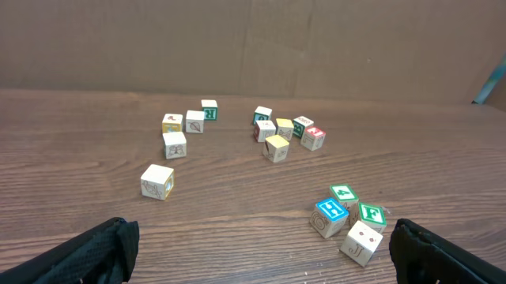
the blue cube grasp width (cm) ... 4
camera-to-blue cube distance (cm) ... 31
